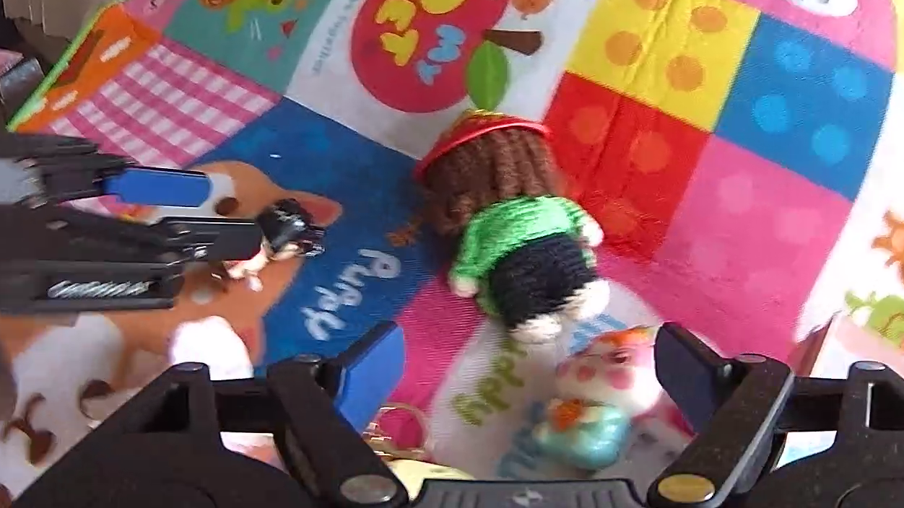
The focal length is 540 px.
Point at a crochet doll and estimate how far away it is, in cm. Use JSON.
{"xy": [526, 262], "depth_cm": 25.2}
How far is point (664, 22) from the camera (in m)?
0.32
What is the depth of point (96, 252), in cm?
13.3
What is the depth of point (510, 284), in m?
0.25
